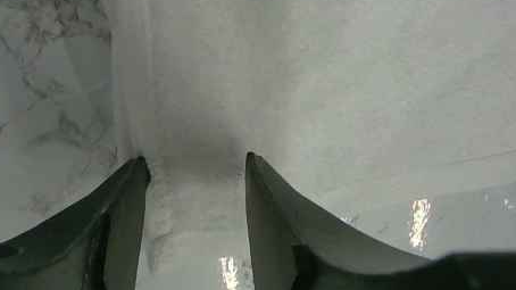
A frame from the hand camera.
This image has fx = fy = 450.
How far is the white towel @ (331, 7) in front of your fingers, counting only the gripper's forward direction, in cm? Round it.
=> 4cm.
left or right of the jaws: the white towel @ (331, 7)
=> Right.
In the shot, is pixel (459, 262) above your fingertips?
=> No.
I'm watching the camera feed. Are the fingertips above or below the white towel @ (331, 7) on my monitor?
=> Below.
